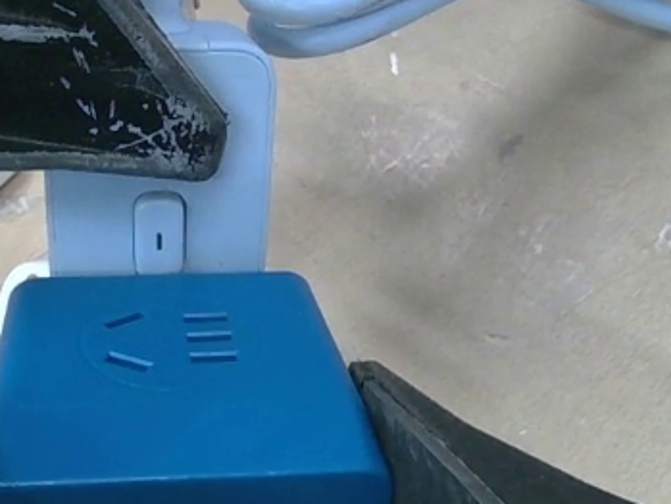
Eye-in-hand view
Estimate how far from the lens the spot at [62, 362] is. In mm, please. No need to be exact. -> roughly 127 mm
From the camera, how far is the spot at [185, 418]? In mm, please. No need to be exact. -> roughly 119 mm
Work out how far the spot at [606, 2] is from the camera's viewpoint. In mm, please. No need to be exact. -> roughly 255 mm
